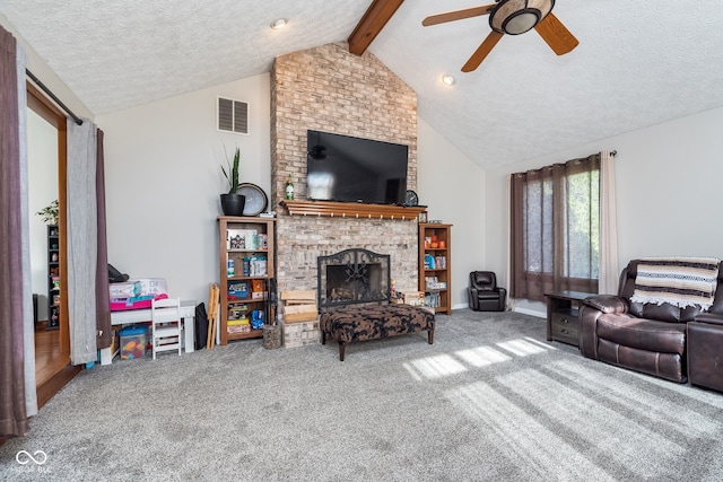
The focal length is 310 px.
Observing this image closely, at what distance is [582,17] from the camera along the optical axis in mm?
2908

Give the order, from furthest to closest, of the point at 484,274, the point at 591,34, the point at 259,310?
the point at 484,274 > the point at 259,310 > the point at 591,34

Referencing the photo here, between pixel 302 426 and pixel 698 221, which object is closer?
pixel 302 426

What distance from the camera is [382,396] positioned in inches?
94.8

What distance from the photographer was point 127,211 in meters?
3.68

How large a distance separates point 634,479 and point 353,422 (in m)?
1.49

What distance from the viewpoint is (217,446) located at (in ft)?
5.96

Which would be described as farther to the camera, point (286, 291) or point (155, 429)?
point (286, 291)

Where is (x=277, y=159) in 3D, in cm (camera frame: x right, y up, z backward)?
(-108, 104, -402)

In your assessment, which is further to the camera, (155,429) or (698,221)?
(698,221)

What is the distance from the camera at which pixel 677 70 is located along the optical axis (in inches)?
120

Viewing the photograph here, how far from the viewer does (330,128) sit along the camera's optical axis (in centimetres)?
431

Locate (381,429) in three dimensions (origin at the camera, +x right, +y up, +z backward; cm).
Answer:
(12, -119, -198)

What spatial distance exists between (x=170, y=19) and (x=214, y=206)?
6.59ft

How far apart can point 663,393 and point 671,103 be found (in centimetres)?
300

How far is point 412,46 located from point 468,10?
204 cm

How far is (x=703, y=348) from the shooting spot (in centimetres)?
249

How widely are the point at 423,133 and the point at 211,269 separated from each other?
4.03 meters

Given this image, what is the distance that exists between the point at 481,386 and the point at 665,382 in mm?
1588

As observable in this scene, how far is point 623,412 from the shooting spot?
2.17 meters

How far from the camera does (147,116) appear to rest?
377cm

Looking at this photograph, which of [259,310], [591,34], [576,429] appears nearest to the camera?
[576,429]

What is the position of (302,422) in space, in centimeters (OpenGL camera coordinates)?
(-39, -119, -206)
